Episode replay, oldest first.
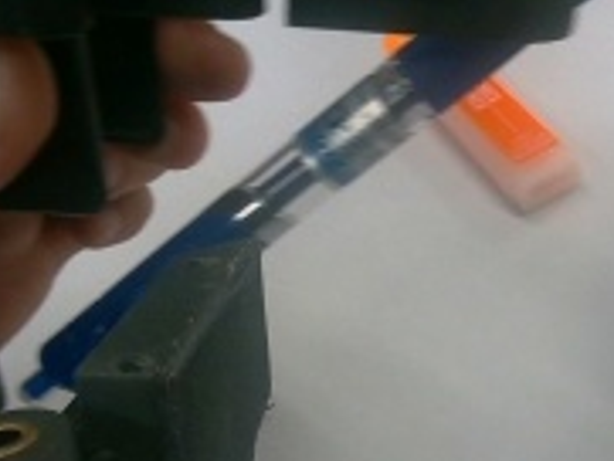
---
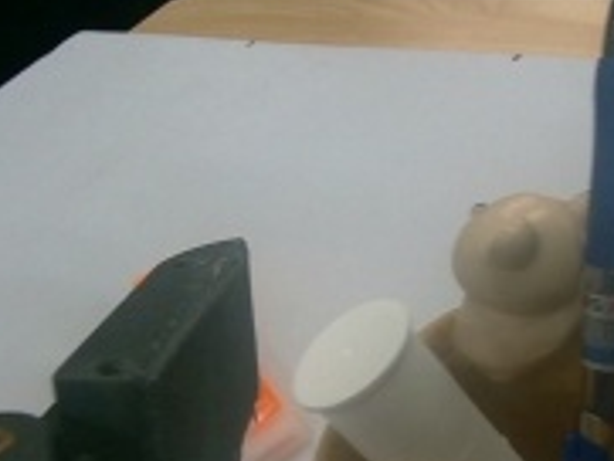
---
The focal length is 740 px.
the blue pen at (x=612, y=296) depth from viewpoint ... 13 cm
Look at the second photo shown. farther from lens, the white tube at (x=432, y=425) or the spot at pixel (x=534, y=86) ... the spot at pixel (x=534, y=86)
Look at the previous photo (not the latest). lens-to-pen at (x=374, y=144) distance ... 11 cm
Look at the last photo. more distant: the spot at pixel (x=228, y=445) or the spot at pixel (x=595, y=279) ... the spot at pixel (x=595, y=279)
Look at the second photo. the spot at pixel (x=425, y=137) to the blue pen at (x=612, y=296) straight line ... 23 cm
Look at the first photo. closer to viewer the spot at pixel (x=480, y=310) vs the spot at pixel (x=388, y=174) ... the spot at pixel (x=480, y=310)
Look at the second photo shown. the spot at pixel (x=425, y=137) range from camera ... 36 cm
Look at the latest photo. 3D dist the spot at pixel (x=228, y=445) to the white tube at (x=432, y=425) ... 5 cm
